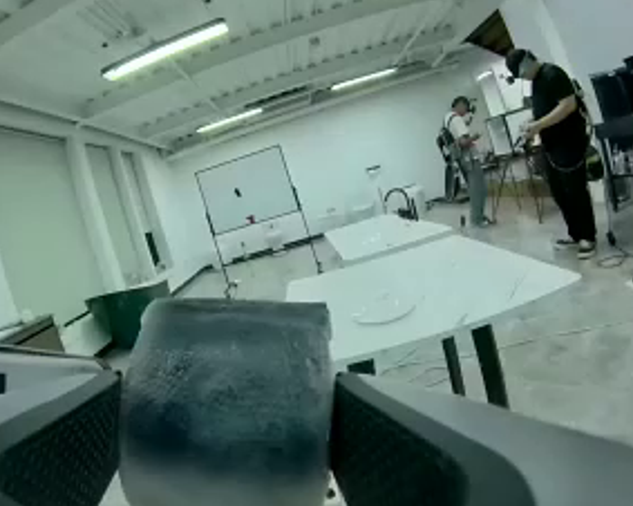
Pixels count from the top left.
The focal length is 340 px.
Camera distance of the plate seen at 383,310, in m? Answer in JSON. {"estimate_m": 0.871}
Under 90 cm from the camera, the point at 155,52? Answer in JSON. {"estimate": false}
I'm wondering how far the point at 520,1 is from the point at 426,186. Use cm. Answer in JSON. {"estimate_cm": 290.3}
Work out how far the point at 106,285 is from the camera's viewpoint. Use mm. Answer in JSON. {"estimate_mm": 3615}
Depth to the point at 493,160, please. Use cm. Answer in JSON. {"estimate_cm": 401.3}
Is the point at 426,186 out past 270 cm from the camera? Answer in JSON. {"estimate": true}
